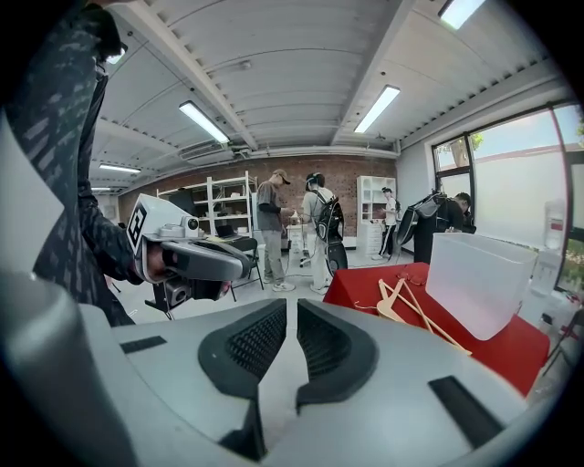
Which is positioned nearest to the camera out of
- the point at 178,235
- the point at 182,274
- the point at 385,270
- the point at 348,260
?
the point at 182,274

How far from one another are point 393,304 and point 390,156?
4.153 m

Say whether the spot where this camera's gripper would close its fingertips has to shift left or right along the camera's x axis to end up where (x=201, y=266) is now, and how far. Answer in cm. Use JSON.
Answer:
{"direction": "left", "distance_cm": 8.8}

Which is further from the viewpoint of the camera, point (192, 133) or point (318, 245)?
point (192, 133)

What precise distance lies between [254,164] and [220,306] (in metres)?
3.423

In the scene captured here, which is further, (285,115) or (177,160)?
(177,160)

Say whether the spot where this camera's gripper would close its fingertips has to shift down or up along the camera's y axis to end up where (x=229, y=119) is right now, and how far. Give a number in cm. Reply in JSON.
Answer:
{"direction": "up", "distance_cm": 195.6}

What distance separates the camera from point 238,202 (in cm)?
364.1

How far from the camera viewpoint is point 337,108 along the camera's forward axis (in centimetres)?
193.9

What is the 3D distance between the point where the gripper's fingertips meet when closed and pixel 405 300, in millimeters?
558

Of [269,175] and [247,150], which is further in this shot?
[269,175]

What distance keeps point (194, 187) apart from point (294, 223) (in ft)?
9.338

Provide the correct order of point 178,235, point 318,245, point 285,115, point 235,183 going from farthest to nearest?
point 235,183
point 285,115
point 318,245
point 178,235

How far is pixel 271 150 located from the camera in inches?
118.79

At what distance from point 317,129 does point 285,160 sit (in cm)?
113.4

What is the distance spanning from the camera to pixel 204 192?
3619mm

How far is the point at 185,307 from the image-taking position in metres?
1.418

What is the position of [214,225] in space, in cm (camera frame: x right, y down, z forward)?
(-199.1, -13.8, 343.1)

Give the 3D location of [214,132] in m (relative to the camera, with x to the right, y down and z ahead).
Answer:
(-1.287, -1.696, 1.918)

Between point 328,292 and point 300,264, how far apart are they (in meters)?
2.016

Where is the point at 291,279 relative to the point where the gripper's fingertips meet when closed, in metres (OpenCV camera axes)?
(0.039, 0.766, 2.146)

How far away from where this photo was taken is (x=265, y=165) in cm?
350.3

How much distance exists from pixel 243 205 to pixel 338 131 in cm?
291.4

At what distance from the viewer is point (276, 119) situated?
232.3 centimetres

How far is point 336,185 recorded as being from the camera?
3.484m

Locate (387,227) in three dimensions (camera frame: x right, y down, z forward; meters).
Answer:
(2.233, -0.077, 2.781)

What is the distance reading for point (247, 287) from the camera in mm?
2001
